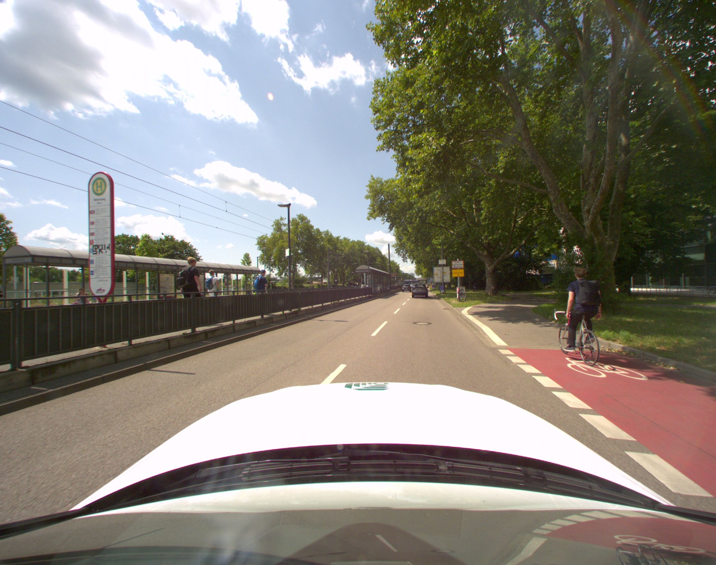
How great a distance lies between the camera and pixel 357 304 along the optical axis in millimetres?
19885

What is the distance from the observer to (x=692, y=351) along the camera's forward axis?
206 inches

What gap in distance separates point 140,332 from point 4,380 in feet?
6.05

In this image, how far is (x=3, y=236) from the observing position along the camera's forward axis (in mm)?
23324

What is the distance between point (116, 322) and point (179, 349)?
1.29 metres

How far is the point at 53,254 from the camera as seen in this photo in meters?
12.4

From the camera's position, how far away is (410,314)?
1370 cm

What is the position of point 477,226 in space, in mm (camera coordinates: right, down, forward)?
(10198, -4773, 23888)

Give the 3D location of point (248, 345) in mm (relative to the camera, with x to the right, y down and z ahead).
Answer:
(-2859, 1594, 6695)

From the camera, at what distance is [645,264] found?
1020 inches

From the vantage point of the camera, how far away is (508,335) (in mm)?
7855

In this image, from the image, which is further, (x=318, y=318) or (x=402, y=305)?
(x=402, y=305)

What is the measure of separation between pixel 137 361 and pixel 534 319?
12.1 m

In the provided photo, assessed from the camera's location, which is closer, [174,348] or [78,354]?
[78,354]

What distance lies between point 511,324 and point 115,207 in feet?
36.9

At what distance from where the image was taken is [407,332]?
867cm

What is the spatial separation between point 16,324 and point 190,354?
242 cm

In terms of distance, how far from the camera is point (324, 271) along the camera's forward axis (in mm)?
78022

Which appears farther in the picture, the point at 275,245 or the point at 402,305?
the point at 275,245

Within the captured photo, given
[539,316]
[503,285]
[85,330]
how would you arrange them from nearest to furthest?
1. [85,330]
2. [539,316]
3. [503,285]

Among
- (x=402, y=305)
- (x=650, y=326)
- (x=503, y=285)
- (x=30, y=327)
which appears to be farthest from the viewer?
(x=503, y=285)

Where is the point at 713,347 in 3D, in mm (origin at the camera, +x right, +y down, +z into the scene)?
(6996, 1305, 5341)

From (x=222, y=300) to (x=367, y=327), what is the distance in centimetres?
471
